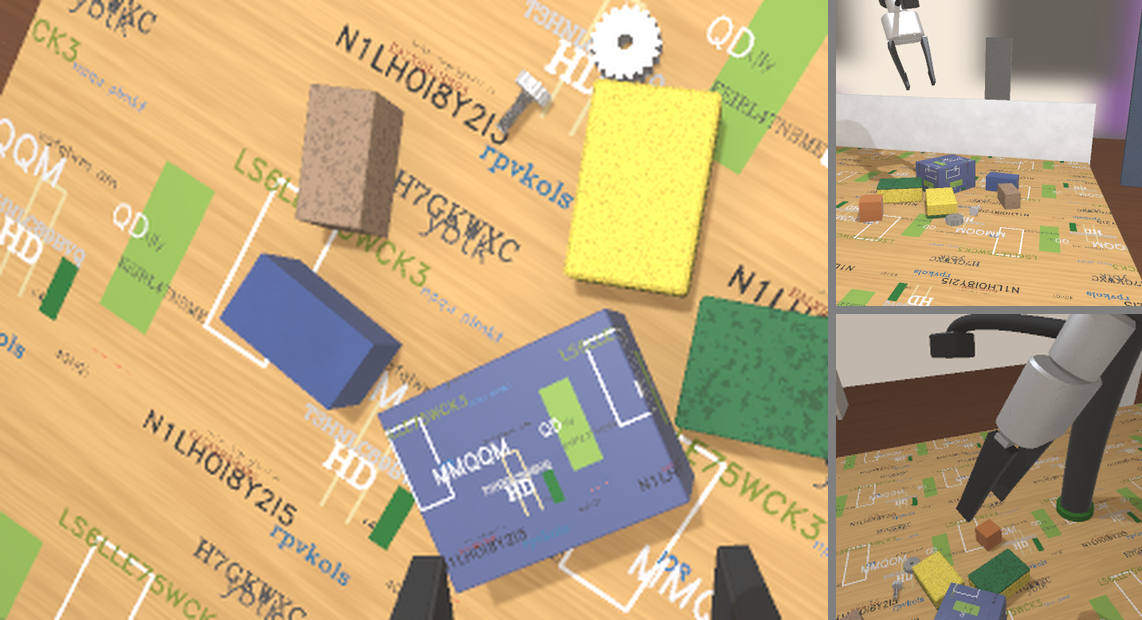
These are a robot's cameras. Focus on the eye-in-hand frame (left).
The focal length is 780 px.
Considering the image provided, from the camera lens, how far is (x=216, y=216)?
1.606ft

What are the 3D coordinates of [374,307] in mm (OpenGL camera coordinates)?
(-19, -1, -451)

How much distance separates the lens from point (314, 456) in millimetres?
462

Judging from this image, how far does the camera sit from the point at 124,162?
1.683 ft

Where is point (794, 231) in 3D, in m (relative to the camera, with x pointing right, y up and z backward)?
(0.188, 0.040, -0.367)

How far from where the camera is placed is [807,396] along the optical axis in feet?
1.071

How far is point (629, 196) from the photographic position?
369 millimetres

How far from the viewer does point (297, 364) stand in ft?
1.395

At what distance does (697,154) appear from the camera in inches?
14.08

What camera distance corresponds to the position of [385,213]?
441 millimetres

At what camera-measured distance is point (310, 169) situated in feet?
1.399
